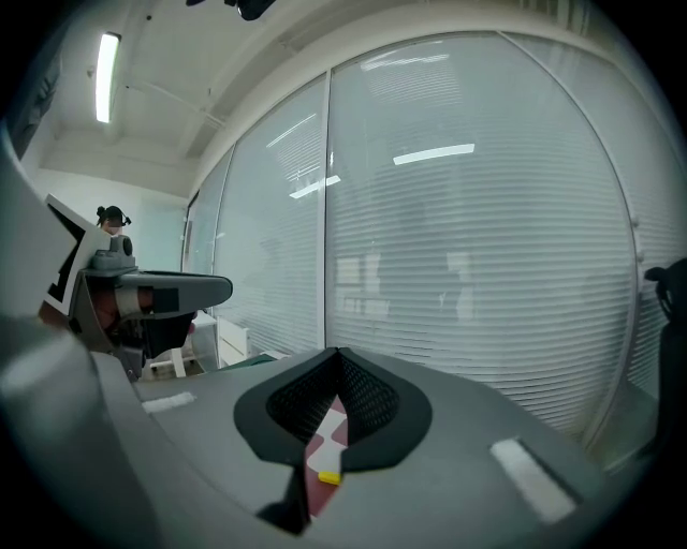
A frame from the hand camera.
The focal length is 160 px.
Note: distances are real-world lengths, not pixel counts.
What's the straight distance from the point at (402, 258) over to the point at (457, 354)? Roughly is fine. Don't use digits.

two hundred eighty-nine millimetres

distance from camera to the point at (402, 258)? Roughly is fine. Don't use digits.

four hundred seventeen millimetres

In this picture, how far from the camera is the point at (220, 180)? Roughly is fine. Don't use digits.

one thousand one hundred fifty-four millimetres

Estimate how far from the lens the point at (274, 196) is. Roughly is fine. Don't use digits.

six hundred ninety-six millimetres

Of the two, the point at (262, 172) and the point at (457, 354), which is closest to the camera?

the point at (457, 354)

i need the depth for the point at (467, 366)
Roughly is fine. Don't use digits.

three hundred twenty millimetres

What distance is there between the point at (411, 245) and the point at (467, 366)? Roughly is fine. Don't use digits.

three hundred forty-nine millimetres

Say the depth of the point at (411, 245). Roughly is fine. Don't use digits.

four hundred five millimetres

